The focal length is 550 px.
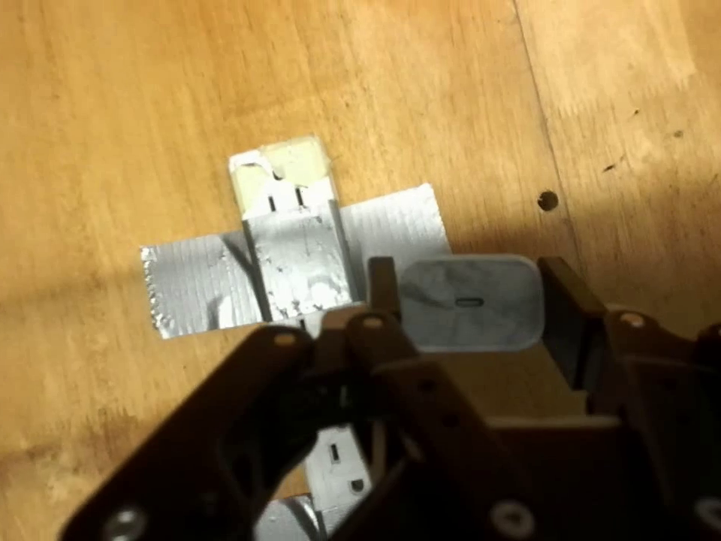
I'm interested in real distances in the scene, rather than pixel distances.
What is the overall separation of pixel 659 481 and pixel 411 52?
247 millimetres

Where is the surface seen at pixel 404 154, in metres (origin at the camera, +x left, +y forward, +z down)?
(-0.022, 0.275, -0.058)

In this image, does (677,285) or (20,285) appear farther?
(20,285)

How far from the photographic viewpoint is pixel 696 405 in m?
0.090

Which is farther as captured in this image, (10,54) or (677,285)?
(10,54)

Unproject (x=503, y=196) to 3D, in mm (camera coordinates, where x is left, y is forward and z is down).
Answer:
(-71, 271, -37)

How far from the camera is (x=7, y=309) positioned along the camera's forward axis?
0.934ft

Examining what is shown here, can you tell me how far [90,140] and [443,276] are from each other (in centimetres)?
21.2

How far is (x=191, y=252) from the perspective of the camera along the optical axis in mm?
279

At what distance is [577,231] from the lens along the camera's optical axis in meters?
0.268

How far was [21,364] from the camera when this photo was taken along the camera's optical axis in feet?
0.929

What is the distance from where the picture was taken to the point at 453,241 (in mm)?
271

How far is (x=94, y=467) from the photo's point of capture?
0.915 ft

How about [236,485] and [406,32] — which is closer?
[236,485]

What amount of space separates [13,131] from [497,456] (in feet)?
0.999

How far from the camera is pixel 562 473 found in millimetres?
83

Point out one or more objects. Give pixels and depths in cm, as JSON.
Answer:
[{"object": "white charger", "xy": [471, 324], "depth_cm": 16.4}]

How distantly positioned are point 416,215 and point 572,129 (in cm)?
8.8
